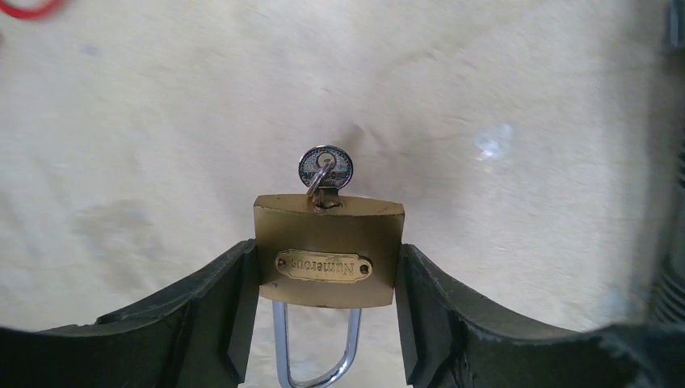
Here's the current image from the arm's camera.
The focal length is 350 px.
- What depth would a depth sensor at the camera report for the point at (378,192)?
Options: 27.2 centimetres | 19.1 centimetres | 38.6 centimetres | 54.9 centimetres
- 19.1 centimetres
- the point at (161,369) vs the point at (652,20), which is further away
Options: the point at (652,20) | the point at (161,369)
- the point at (652,20)
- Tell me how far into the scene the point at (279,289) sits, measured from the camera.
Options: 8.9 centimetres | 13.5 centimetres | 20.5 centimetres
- 13.5 centimetres
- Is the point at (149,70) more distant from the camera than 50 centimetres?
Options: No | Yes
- No
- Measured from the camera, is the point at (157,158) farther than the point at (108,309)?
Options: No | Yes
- No
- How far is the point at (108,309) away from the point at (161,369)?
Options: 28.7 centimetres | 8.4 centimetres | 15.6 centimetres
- 28.7 centimetres
